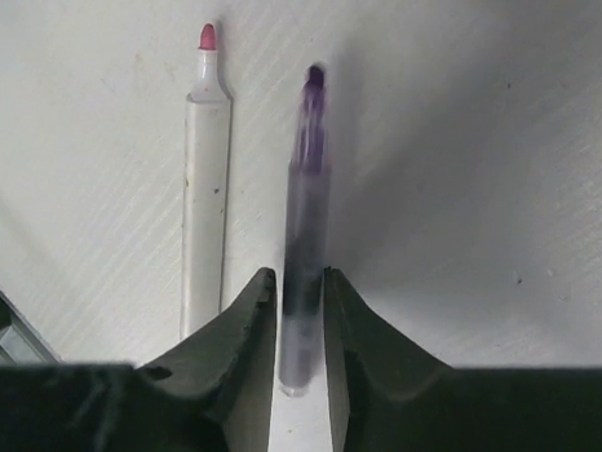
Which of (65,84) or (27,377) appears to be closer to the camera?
(27,377)

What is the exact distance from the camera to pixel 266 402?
12.0 centimetres

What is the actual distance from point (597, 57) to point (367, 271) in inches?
3.03

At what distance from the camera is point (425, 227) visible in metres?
0.13

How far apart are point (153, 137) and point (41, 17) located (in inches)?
2.07

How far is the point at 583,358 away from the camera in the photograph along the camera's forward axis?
129 millimetres

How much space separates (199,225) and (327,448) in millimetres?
92

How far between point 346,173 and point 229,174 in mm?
37

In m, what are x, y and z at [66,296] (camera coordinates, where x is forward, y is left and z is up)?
(0.206, 0.096, -0.029)

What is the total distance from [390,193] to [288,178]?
1.14 inches

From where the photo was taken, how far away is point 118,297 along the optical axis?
193 millimetres

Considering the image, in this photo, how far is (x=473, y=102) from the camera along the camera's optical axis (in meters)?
0.12

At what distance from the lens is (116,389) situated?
0.04 metres

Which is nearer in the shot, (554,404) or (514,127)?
(554,404)

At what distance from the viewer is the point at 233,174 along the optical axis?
0.496ft

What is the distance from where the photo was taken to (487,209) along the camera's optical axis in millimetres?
125

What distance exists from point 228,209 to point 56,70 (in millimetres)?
74

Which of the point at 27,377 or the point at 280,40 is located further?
the point at 280,40

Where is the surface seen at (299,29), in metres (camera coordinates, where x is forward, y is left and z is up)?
(0.127, 0.000, 0.050)

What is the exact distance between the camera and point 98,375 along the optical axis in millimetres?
35

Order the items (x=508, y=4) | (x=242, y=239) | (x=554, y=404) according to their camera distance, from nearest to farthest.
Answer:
1. (x=554, y=404)
2. (x=508, y=4)
3. (x=242, y=239)

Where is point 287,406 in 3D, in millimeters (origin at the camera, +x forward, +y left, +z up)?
(178, 5, -64)

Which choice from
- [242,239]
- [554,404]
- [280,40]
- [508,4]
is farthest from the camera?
[242,239]
